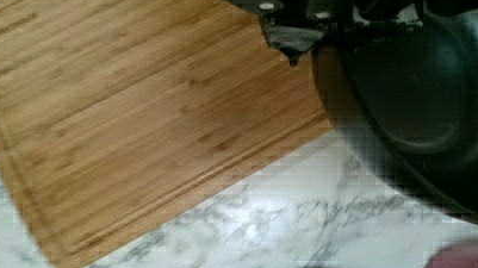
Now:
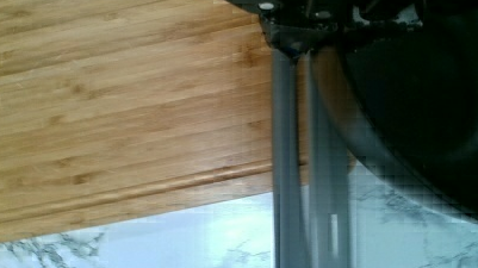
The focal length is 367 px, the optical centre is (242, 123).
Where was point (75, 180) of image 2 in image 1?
[219, 148]
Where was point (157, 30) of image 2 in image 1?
[237, 20]
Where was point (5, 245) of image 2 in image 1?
[172, 221]
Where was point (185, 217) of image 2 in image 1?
[306, 150]
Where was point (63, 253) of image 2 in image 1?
[222, 209]
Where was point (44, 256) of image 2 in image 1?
[208, 217]
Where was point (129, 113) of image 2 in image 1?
[240, 87]
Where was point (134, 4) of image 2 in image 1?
[210, 5]
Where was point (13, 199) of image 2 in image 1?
[174, 179]
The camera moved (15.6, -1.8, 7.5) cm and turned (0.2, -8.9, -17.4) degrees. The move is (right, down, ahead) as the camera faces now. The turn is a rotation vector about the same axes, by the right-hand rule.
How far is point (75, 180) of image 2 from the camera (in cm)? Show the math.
Match in image 1: (219, 148)
Lens distortion: small
Corrected for the turn = (219, 148) rotated by (-0.2, 8.9, 17.4) degrees = (269, 150)
Shift in x = 269 - 75 = 194 px
Pixels from centre = 269 - 242 = 27 px
Depth = (focal length * move right - pixels from centre * move ahead) / shift = (367 * 15.6 - 27 * 7.5) / 194 = (5725.2 - 202.5) / 194 = 5522.7 / 194 = 28.5 cm
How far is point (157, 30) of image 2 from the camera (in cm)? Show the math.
Match in image 1: (237, 20)
Lens distortion: small
Corrected for the turn = (237, 20) rotated by (-0.2, 8.9, 17.4) degrees = (325, 32)
Shift in x = 325 - 157 = 168 px
Pixels from centre = 325 - 242 = 83 px
Depth = (focal length * move right - pixels from centre * move ahead) / shift = (367 * 15.6 - 83 * 7.5) / 168 = (5725.2 - 622.5) / 168 = 5102.7 / 168 = 30.4 cm
